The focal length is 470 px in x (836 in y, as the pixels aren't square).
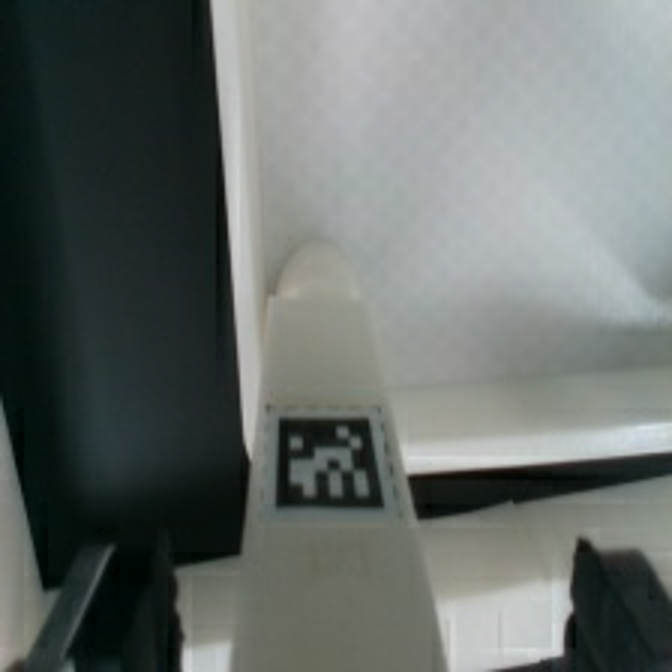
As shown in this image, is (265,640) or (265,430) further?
(265,430)

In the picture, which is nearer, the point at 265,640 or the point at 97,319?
the point at 265,640

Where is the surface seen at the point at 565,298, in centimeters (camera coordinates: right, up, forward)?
(8.6, 0.7, 18.2)

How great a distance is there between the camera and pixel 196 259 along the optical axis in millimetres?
176

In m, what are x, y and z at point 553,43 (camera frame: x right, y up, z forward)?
(0.073, 0.055, 0.163)

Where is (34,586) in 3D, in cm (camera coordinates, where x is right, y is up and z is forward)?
(-12.8, -6.0, 19.9)

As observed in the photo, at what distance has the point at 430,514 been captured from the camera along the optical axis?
0.203m

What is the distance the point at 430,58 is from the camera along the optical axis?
163 mm

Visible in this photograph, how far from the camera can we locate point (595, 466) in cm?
19.9

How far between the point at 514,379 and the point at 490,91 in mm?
64

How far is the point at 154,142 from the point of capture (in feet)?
0.548

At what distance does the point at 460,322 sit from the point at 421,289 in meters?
0.017

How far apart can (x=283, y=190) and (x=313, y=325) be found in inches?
1.87

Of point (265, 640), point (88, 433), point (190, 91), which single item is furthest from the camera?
point (88, 433)

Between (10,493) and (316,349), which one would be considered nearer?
(316,349)

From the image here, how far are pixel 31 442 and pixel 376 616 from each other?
173 millimetres

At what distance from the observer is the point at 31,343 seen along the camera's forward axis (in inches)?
7.11

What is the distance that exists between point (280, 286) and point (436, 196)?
60mm

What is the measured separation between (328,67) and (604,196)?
104 mm

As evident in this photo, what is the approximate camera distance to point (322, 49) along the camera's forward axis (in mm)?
161

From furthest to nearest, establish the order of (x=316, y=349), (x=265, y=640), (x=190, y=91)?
1. (x=190, y=91)
2. (x=316, y=349)
3. (x=265, y=640)

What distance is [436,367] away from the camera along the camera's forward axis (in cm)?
18.6

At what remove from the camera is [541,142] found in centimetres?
17.0
